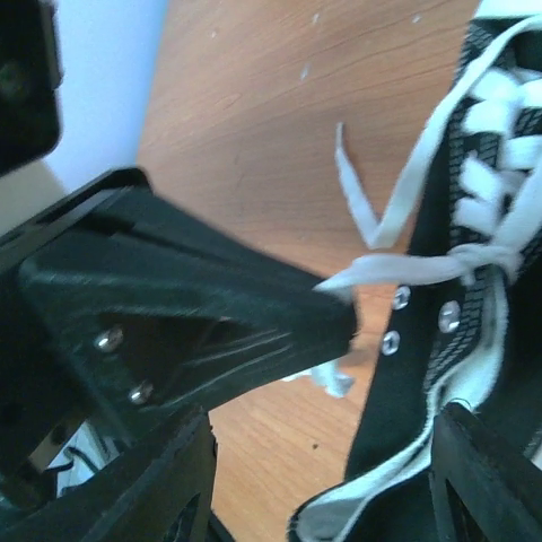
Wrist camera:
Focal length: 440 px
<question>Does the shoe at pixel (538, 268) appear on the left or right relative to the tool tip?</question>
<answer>right</answer>
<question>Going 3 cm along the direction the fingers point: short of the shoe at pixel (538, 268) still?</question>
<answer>Yes.</answer>
